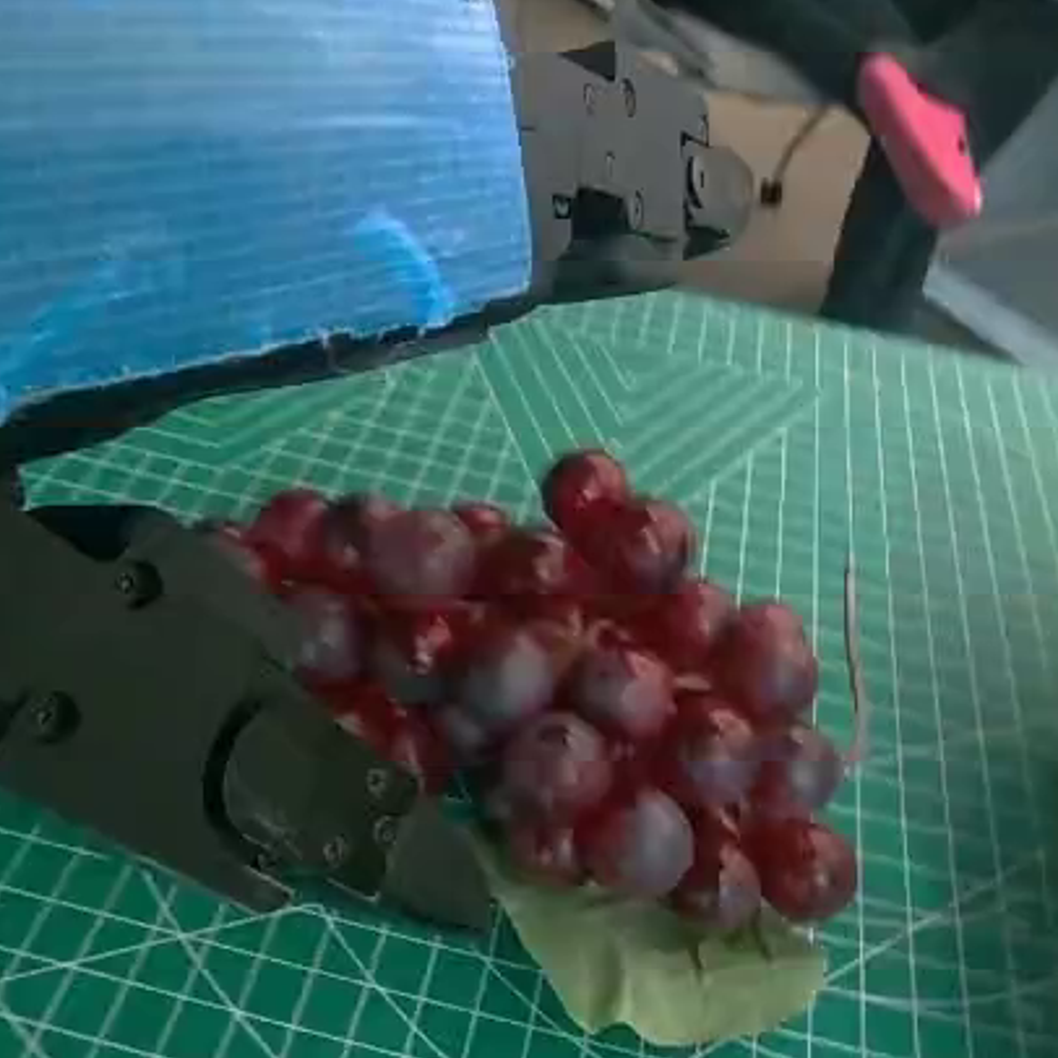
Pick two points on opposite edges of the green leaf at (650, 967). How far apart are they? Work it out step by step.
Real size ≈ 5.3 cm
Edges: (520, 934), (808, 1007)
Apparent size = sqrt((808 - 520)^2 + (1007 - 934)^2) = 297 px
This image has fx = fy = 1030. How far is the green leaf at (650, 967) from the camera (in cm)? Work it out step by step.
Depth = focal length * real size / apparent size = 1030 * 5.3 / 297 = 18.4 cm
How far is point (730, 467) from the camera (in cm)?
31.0
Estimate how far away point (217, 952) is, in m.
0.19
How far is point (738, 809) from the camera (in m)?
0.18
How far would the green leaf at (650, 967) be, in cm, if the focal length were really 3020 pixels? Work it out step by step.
Depth = focal length * real size / apparent size = 3020 * 5.3 / 297 = 53.9 cm
